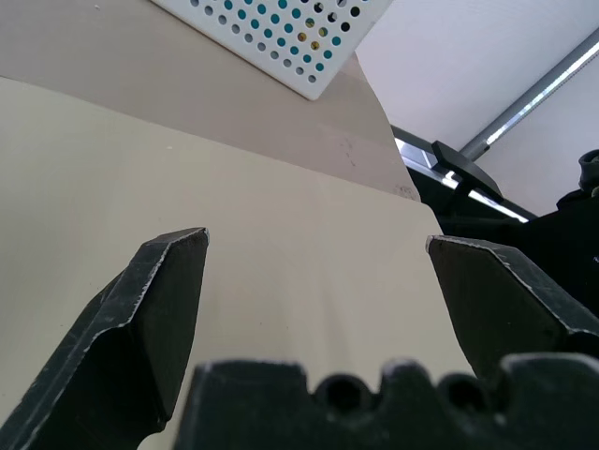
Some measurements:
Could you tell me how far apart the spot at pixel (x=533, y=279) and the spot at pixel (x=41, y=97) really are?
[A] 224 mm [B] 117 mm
A
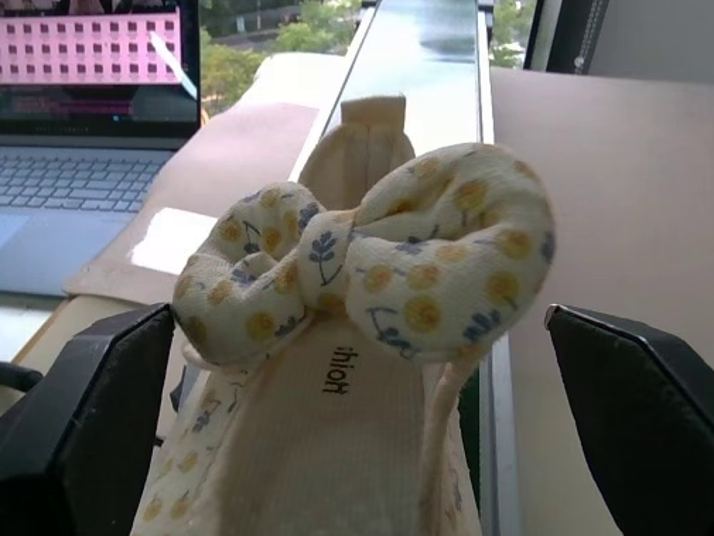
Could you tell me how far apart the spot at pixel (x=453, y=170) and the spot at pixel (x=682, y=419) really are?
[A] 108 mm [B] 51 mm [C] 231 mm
B
